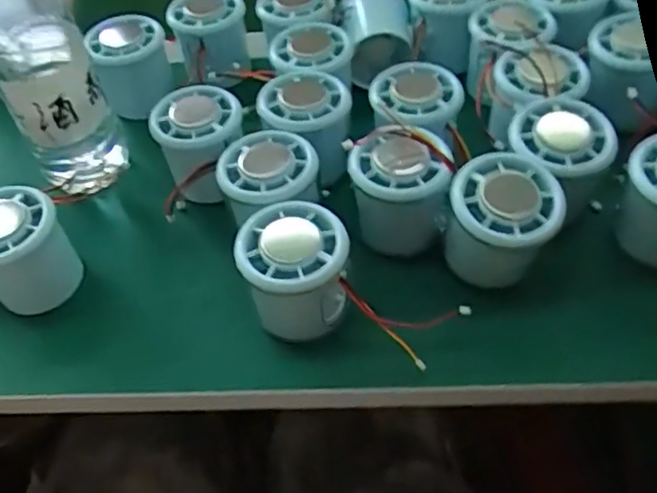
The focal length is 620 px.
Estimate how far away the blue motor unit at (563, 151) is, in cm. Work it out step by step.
Opposite edges: (522, 107), (590, 203)
True size ≈ 6.8 cm
Size in pixels = sqrt((590 - 522)^2 + (203 - 107)^2) = 118 px
Distance from the camera = focal length * true size / size in pixels = 620 * 6.8 / 118 = 35.7 cm
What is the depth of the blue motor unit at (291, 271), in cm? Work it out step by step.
Opposite edges: (293, 200), (293, 342)
True size ≈ 7.6 cm
Size in pixels = 342 - 200 = 142 px
Distance from the camera = focal length * true size / size in pixels = 620 * 7.6 / 142 = 33.2 cm
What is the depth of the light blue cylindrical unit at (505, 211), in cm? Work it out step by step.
Opposite edges: (505, 151), (505, 287)
True size ≈ 7.4 cm
Size in pixels = 287 - 151 = 136 px
Distance from the camera = focal length * true size / size in pixels = 620 * 7.4 / 136 = 33.7 cm
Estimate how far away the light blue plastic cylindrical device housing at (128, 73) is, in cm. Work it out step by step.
Opposite edges: (108, 17), (147, 118)
True size ≈ 8.0 cm
Size in pixels = sqrt((147 - 108)^2 + (118 - 17)^2) = 108 px
Distance from the camera = focal length * true size / size in pixels = 620 * 8.0 / 108 = 45.9 cm
